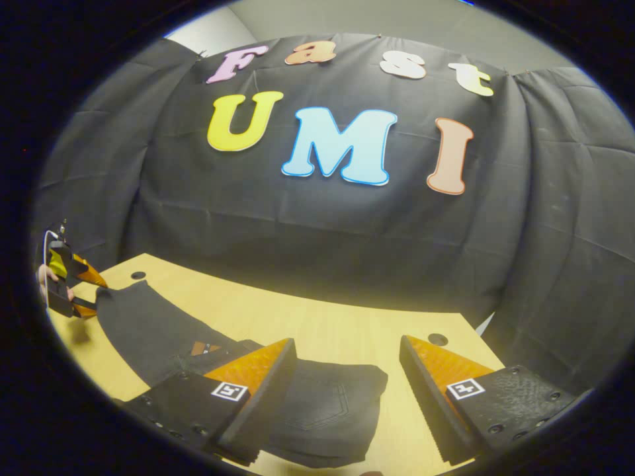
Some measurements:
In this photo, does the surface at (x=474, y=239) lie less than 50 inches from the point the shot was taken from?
yes
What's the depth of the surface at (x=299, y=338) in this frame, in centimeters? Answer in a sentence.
The surface at (x=299, y=338) has a depth from the camera of 38.6 centimeters.
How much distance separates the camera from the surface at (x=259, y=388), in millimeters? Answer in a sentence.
Relative to the camera, the surface at (x=259, y=388) sits at a depth of 70 millimeters.
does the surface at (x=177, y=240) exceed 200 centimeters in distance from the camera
no
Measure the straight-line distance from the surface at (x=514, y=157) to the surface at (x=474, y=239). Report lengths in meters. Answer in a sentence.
The distance from the surface at (x=514, y=157) to the surface at (x=474, y=239) is 0.413 meters.
